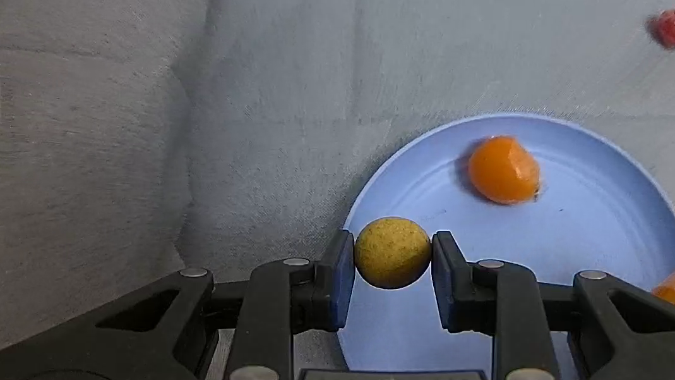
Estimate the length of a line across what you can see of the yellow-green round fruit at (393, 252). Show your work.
Physical span ≈ 2.2 cm
Endpoints: (393, 217), (393, 289)
Span in pixels = 289 - 217 = 72 px
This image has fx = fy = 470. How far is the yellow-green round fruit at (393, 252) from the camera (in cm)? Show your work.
Distance from the camera = focal length × physical span / span in pixels = 470 × 2.2 / 72 = 14.4 cm
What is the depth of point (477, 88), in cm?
31.3
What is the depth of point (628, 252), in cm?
24.6
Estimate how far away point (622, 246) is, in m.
0.248
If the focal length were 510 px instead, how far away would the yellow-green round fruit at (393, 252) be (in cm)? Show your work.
Distance from the camera = focal length × physical span / span in pixels = 510 × 2.2 / 72 = 15.6 cm
